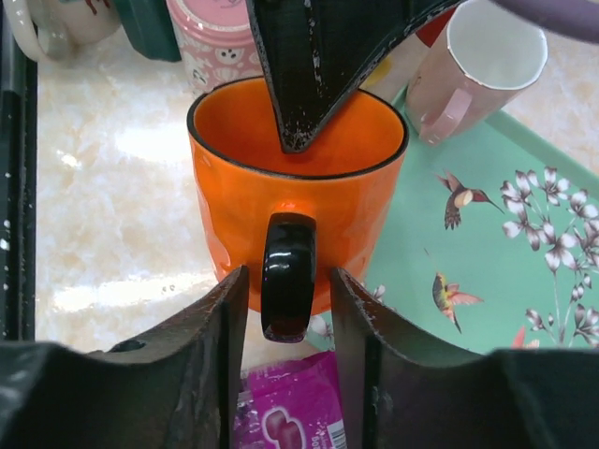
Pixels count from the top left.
Question: Is the fingertip distance to the teal tray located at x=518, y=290 shorter than 70 cm? Reply YES or NO.
Answer: YES

Question: how far left-right is the white barcode relative to the hand
Answer: Right by 2.9 cm

Question: What is the separation between the fingertips and the pink ghost-print mug located at x=215, y=39?
Answer: 19.0 cm

Question: Looking at the image, how far left or right of the fingertips is the black handle located at x=290, y=248?
Answer: Right by 0.1 cm

